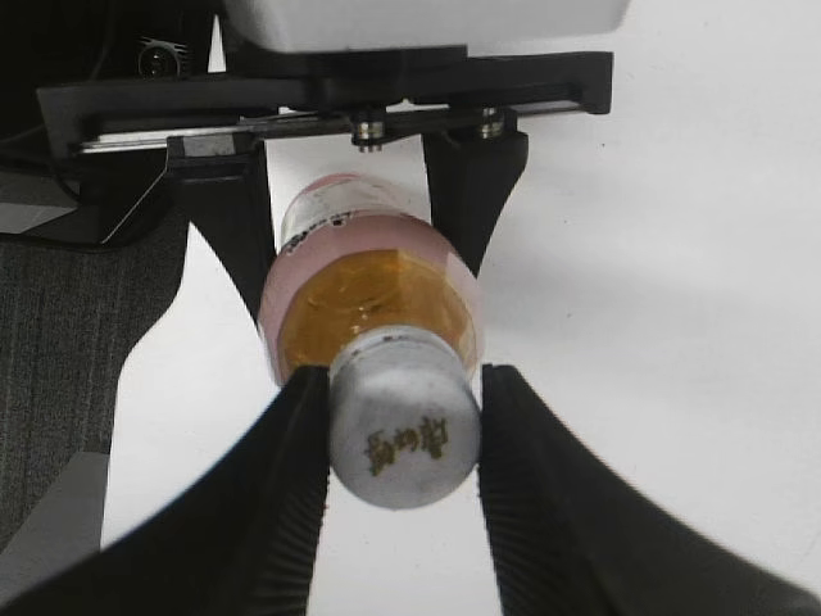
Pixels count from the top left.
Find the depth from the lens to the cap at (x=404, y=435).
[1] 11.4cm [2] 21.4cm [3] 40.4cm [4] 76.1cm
1

